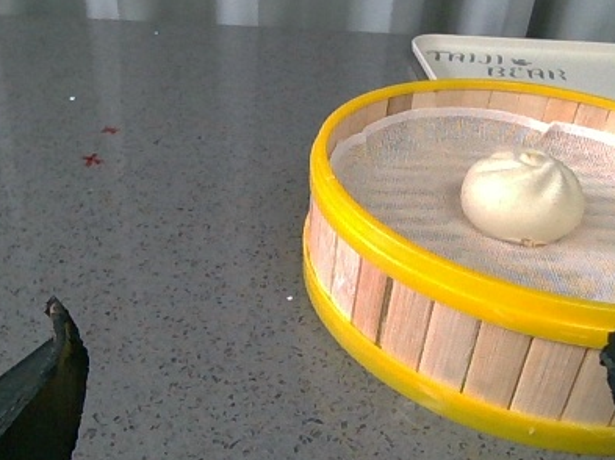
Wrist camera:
[request] Could you figure out which of the surface at (540, 332) and the surface at (163, 219) is farther away?
[reply] surface at (163, 219)
[request] is the surface at (44, 396) nearer to camera compared to the surface at (28, 77)
Write 1 for yes and 0 for no.
[reply] 1
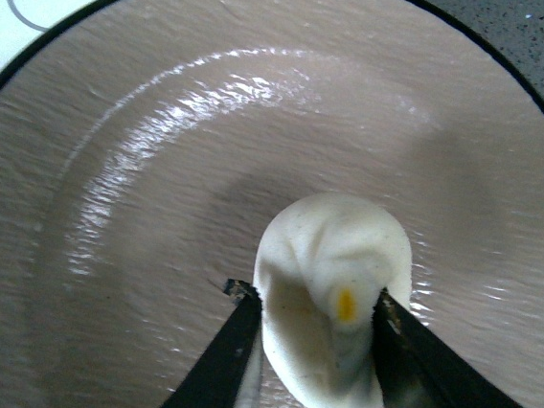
[request] Could you figure out which of the surface at (526, 11) and the surface at (441, 170) is farther away?
[reply] surface at (526, 11)
[request] is the surface at (519, 256) nearer to camera compared to the surface at (355, 283)
Write 1 for yes and 0 for no.
[reply] 0
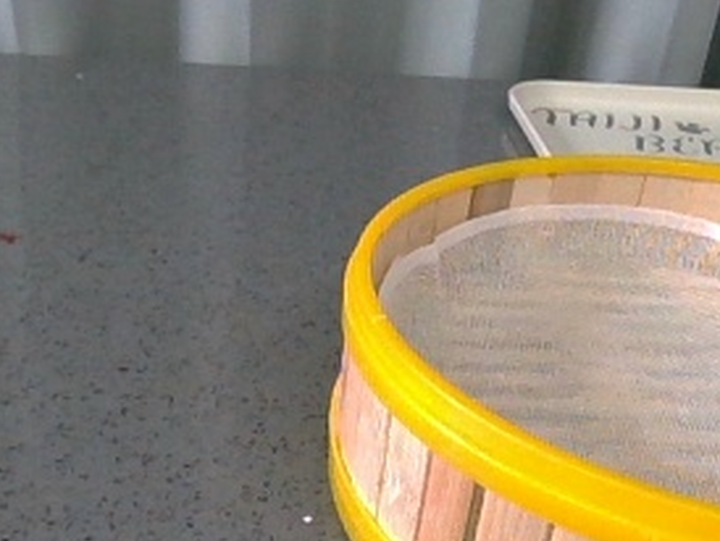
[request] Could you figure out which of the surface at (35, 195) and the surface at (32, 389) is farther away?
[reply] surface at (35, 195)
[request] is the surface at (713, 250) nearer to camera compared to the surface at (637, 111)
Write 1 for yes and 0 for no.
[reply] 1
